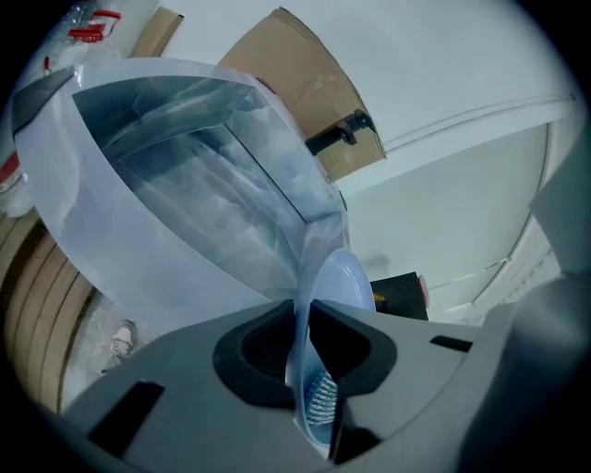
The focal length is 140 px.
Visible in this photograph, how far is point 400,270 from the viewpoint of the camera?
3.975ft

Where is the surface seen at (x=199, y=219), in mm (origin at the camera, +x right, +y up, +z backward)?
(-152, 22, -190)

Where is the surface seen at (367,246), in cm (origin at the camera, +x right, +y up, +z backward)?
(56.1, -10.2, -106.2)

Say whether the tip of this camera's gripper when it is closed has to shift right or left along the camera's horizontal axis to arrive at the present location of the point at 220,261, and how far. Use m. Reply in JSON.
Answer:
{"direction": "left", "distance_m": 0.128}

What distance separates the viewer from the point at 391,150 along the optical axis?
1.267 feet

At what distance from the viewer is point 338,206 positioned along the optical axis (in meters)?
0.41

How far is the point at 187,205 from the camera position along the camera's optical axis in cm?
17.9

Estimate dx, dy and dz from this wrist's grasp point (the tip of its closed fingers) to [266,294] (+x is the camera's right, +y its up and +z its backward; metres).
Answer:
(-0.068, -0.062, -0.139)

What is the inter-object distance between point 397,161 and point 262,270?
552 millimetres

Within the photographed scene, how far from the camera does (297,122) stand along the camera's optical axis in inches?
14.40

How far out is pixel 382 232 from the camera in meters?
0.93

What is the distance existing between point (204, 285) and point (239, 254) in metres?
0.16

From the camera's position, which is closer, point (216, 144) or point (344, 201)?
point (216, 144)

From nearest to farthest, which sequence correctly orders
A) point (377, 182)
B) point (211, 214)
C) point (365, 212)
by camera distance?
1. point (211, 214)
2. point (377, 182)
3. point (365, 212)

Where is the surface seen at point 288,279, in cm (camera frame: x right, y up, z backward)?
(-2.1, -10.6, -31.3)

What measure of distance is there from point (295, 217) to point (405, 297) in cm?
86.8

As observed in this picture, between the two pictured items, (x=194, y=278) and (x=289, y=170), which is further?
(x=289, y=170)

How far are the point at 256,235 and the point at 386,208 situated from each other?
0.83m

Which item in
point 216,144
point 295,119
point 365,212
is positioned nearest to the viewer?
point 216,144

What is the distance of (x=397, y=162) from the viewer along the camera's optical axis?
403 mm

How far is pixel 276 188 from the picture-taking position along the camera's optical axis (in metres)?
0.40

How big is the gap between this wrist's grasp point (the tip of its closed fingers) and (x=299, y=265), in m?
0.26

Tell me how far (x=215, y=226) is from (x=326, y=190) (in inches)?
11.77

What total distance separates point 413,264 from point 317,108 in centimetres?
148.3

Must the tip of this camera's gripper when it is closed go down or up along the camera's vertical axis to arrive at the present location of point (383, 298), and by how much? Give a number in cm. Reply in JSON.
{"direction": "down", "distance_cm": 37.8}

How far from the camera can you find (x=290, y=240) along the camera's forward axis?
372 mm

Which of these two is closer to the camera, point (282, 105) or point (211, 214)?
point (211, 214)
